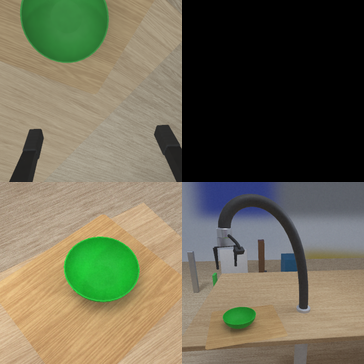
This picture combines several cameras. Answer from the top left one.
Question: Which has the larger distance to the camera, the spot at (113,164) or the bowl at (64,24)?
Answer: The spot at (113,164).

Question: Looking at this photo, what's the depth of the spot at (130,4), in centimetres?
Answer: 38.8 cm.

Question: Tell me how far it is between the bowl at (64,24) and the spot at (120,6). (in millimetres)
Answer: 137 mm.

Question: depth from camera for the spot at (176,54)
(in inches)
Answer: 49.5 in.

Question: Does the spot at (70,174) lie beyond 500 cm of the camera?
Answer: No.

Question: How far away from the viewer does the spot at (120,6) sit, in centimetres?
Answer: 39.0 cm.

